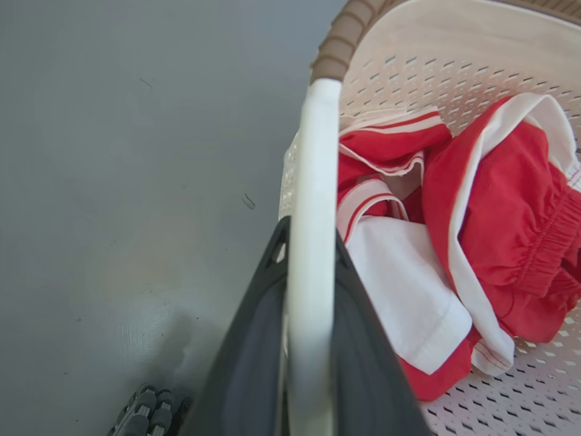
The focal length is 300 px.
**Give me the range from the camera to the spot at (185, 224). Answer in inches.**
Around 9.0 in.

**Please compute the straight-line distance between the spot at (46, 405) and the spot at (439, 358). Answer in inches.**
Around 11.0 in.

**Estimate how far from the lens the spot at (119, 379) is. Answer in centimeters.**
It's 22.6 cm away.

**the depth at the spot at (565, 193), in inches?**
Estimated at 5.9 in.

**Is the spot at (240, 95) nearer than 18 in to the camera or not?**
yep

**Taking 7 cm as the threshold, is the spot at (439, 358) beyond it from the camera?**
yep

